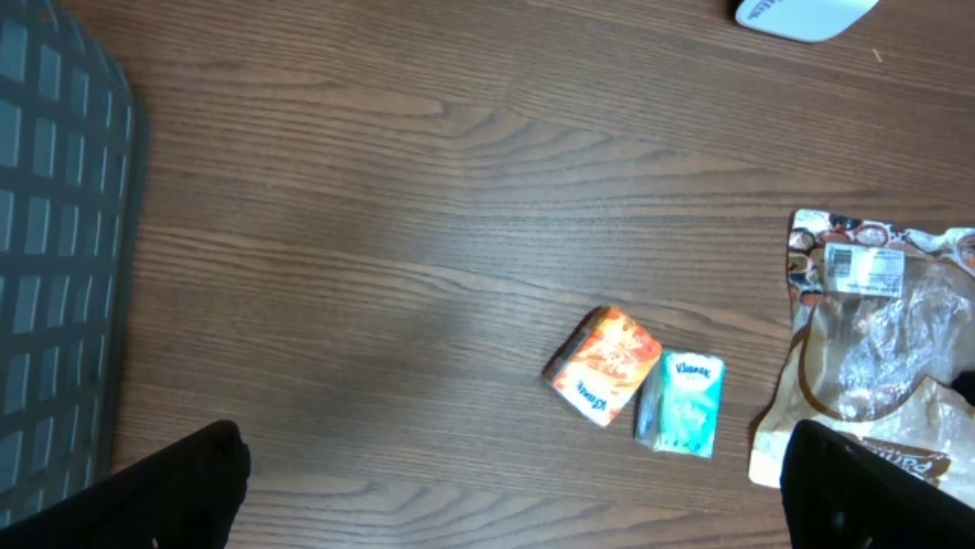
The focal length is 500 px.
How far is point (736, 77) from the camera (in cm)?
40.3
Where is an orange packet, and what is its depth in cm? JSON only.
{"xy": [604, 363], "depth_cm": 35.2}
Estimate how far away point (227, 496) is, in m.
0.092
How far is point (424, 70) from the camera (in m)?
0.368
